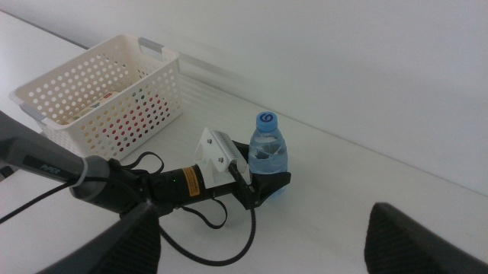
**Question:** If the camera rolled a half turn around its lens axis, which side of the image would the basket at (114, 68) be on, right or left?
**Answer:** Right.

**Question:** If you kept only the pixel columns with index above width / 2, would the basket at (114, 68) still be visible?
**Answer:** No.

